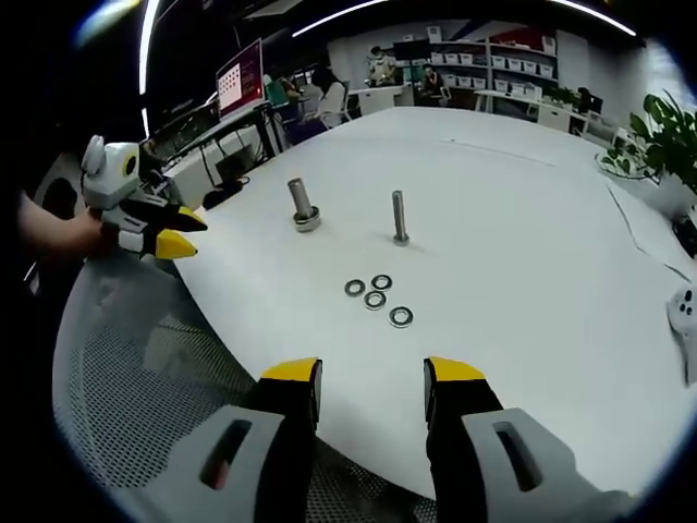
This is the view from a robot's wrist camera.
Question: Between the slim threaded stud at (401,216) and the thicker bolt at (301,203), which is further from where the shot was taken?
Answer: The more distant is the thicker bolt.

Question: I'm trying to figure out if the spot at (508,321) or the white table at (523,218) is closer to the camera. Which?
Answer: The spot at (508,321) is nearer.

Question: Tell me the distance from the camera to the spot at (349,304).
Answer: Close to 20 cm.

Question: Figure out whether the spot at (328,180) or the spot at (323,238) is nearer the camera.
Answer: The spot at (323,238) is closer to the camera.

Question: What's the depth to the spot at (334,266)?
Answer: 24 cm or so.

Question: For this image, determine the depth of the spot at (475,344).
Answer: It's 15 cm away.

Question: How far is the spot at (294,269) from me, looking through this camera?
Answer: Maybe 25 cm.

